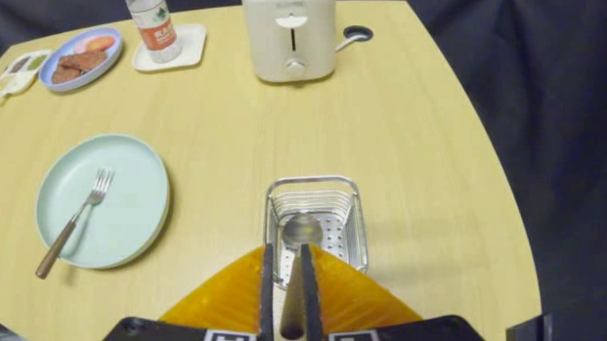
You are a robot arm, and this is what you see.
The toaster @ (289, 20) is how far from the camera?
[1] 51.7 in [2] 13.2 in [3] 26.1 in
[2]
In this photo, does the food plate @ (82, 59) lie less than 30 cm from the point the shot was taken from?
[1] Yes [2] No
[2]
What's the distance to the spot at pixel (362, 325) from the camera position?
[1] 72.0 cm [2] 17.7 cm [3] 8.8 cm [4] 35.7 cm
[3]
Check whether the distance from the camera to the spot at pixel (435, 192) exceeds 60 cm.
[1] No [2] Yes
[1]
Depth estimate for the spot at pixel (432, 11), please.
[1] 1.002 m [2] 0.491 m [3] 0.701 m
[3]
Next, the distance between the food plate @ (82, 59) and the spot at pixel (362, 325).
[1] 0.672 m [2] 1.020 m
[1]
